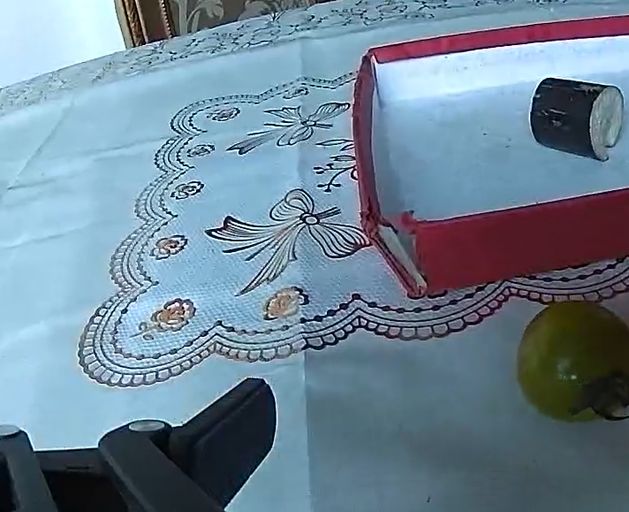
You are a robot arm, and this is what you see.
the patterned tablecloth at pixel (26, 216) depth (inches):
14.2
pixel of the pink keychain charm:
no pink keychain charm visible
